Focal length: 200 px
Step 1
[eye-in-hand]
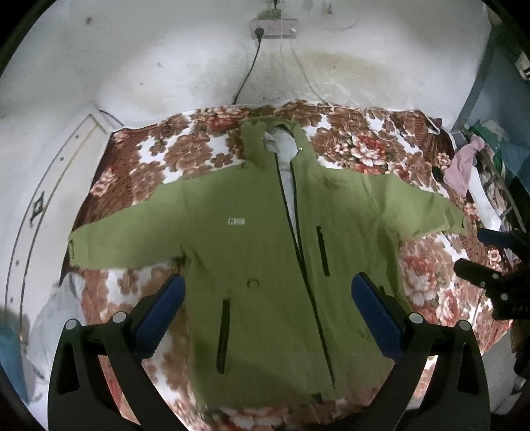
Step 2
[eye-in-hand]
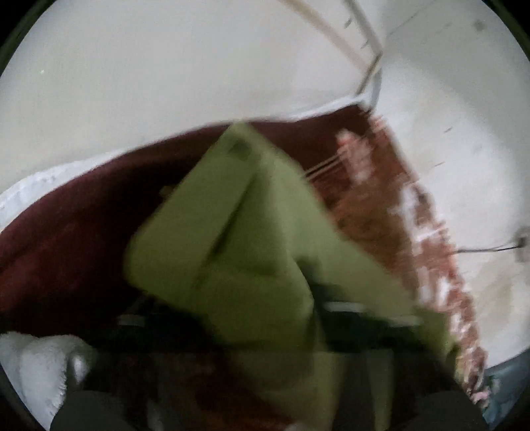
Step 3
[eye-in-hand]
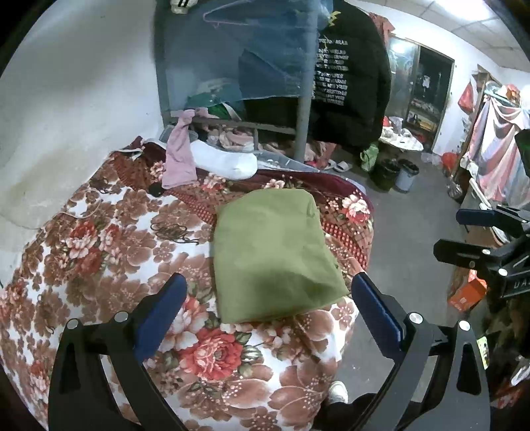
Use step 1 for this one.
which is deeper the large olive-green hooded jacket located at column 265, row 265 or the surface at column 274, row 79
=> The surface at column 274, row 79 is further.
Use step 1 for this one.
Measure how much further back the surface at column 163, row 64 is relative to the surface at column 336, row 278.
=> Something like 9.7 cm.
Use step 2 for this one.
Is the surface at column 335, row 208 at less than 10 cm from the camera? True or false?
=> False.
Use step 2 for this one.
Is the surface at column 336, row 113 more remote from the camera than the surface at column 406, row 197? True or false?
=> False.
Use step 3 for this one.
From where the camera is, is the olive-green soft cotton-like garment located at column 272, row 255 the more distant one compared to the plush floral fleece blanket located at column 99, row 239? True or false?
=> False.
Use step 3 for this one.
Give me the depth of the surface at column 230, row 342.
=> About 41.6 cm.
